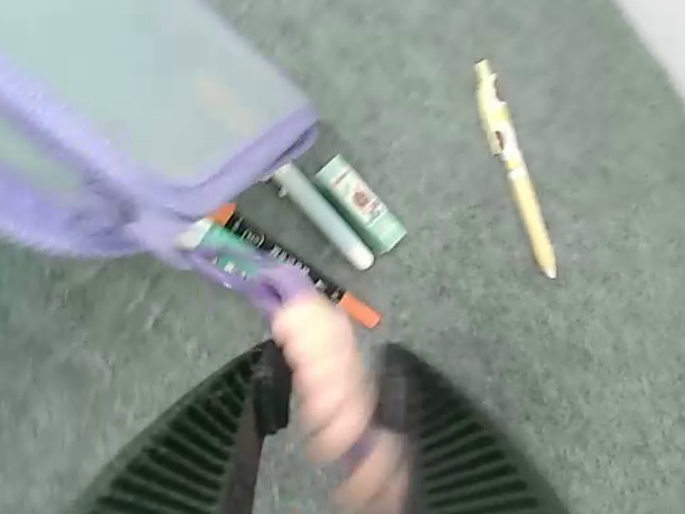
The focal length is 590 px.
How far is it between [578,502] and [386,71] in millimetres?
292

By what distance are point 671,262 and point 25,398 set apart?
1.335ft

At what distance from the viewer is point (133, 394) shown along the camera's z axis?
0.968ft

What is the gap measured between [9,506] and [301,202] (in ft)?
0.670

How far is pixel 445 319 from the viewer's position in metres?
0.353

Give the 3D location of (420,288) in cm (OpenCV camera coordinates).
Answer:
(4.7, 1.9, 35.0)

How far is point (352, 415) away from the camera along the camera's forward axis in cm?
11.5

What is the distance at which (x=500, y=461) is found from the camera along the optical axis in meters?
0.087

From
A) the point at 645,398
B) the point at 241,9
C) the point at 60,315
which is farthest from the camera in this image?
the point at 645,398

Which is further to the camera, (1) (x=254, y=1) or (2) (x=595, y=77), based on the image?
(2) (x=595, y=77)

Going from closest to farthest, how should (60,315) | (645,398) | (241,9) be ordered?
(60,315), (241,9), (645,398)

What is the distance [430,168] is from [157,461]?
301 mm

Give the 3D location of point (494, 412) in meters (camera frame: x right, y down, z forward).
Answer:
(0.093, 0.095, 0.356)

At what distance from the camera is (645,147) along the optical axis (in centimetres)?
41.9

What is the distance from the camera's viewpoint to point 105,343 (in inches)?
11.59

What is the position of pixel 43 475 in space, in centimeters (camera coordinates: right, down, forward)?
(-14.0, 10.2, 27.9)

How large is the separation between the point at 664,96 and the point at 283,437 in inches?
14.29

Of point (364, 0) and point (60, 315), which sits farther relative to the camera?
point (364, 0)

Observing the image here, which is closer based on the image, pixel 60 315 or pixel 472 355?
pixel 60 315

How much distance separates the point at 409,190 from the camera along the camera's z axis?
0.358 metres

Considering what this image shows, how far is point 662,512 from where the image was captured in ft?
1.247

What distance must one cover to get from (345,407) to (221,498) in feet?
0.120

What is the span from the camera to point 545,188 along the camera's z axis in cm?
38.8
